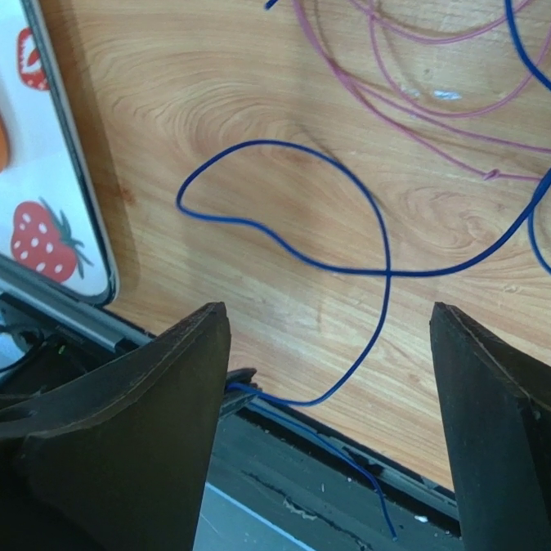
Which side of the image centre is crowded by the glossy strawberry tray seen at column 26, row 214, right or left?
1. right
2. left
2.

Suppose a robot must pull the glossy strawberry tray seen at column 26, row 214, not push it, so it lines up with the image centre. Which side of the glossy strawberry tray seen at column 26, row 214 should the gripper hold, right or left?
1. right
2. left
1.

